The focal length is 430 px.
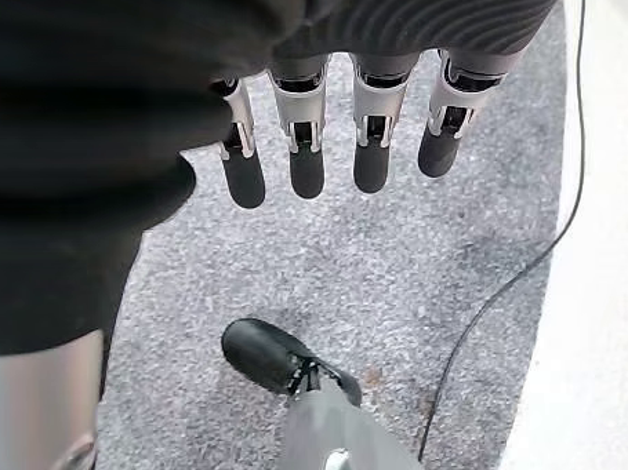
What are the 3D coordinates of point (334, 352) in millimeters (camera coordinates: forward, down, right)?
(562, 157, 28)

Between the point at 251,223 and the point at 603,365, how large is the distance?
1.770ft

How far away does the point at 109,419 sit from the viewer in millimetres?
517

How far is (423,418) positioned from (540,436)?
6.60 inches

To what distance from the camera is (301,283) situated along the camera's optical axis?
584mm

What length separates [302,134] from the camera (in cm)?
17.0

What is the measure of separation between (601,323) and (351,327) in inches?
14.62

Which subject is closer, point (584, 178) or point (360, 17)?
point (360, 17)

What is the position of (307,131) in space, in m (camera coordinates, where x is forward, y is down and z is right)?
(0.168, -0.038, -0.002)

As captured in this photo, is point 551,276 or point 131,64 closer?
point 131,64

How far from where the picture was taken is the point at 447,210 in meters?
0.633

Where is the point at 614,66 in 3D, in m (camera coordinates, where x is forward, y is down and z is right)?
(0.744, -0.280, 0.505)

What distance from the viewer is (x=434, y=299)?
59.4cm

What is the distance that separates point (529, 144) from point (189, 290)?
55.1 centimetres

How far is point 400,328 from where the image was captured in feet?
1.897

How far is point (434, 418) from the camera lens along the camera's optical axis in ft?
1.799

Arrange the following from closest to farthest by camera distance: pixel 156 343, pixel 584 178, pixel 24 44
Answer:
pixel 24 44 → pixel 156 343 → pixel 584 178

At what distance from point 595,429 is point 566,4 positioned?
27.28 inches

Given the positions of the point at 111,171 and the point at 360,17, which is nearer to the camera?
the point at 111,171

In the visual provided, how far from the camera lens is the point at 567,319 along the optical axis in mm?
606

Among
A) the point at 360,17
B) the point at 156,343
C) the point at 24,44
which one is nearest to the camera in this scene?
the point at 24,44

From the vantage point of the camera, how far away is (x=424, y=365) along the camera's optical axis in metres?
0.566

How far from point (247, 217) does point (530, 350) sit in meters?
0.438
